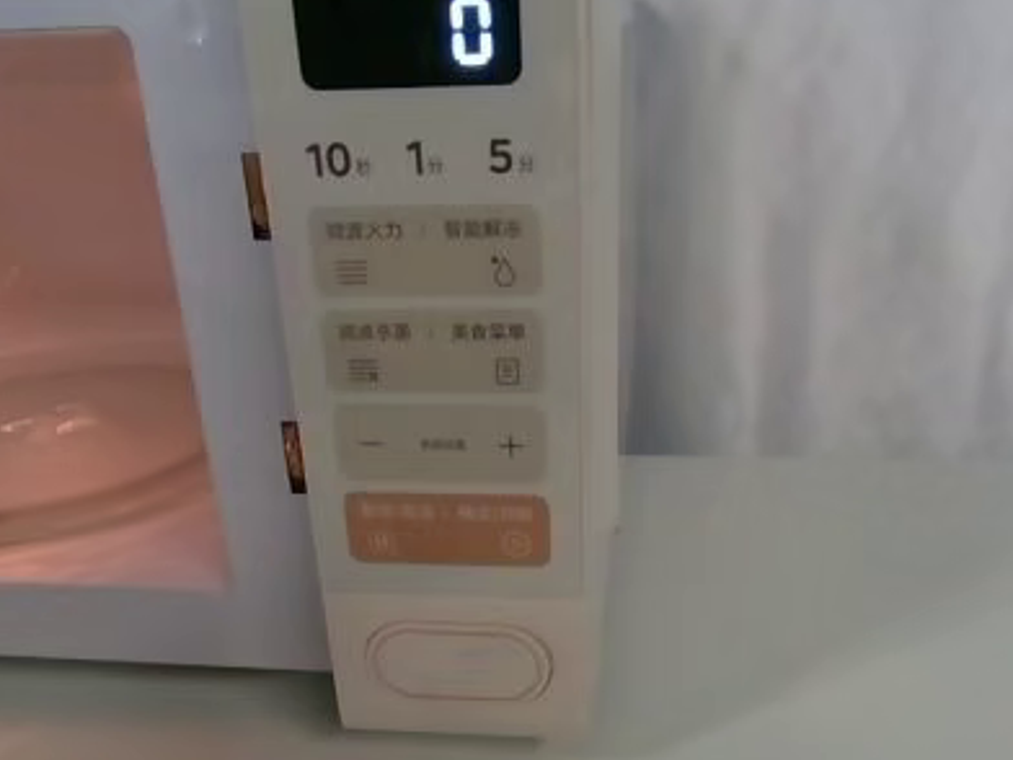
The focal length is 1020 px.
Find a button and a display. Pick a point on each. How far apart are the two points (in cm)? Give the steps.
Button: pixel (419, 660), depth ≈ 31.1 cm
Display: pixel (425, 29), depth ≈ 23.1 cm
Offset across the image ≈ 15.6 cm
Depth offset = 31.1 - 23.1 = 8.0 cm
Distance = sqrt(offset across the image^2 + depth offset^2) = sqrt(15.6^2 + 8.0^2) = 17.5 cm
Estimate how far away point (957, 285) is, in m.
0.563
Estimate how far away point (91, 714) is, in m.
0.356
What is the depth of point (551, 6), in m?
0.227
